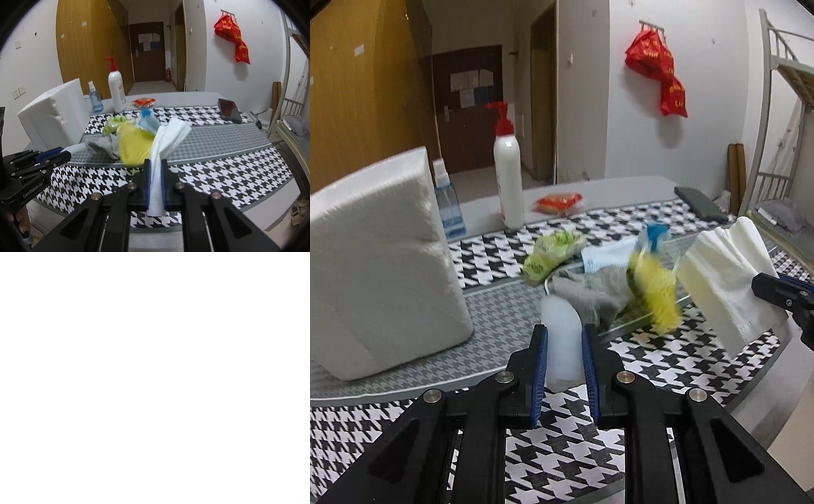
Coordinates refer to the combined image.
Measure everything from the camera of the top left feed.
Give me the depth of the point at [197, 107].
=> 40.6 centimeters
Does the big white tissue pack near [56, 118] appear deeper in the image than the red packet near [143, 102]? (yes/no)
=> no
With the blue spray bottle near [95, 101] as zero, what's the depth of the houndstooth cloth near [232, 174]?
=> -22.3 centimeters
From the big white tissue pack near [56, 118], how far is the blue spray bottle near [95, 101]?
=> 22.8 centimeters
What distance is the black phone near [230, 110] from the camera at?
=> 35.7 centimeters
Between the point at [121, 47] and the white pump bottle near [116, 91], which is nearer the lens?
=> the white pump bottle near [116, 91]
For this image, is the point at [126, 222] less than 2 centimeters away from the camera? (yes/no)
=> no
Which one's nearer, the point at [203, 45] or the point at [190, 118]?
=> the point at [190, 118]
